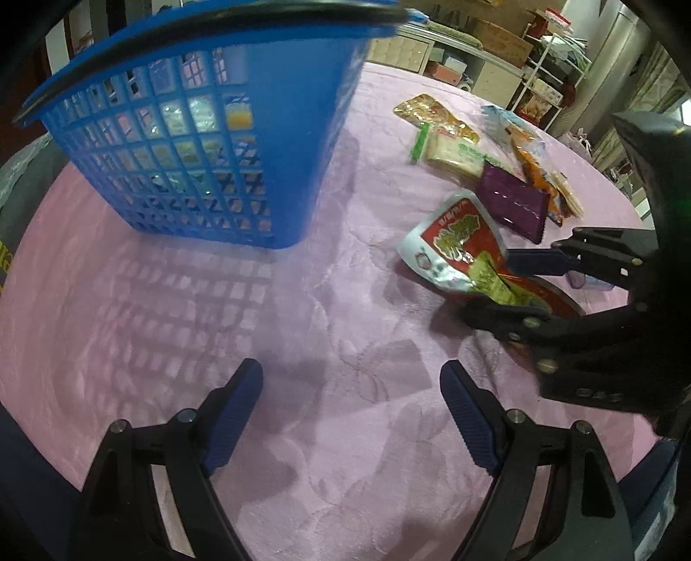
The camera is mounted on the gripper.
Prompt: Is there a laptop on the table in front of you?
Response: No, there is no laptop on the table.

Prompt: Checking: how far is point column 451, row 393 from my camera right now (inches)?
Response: Depth: 3.8 inches.

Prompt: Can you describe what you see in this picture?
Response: A blue plastic basket and several colorful packets sit on a pink-covered table, with black gripper parts in the foreground and a cluttered room behind.

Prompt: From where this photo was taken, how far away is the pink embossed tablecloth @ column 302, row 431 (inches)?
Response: Close to 4.4 inches.

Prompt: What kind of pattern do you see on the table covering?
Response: Embossed flowers

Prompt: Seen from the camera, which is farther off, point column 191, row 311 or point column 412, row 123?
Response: Looks like point column 412, row 123.

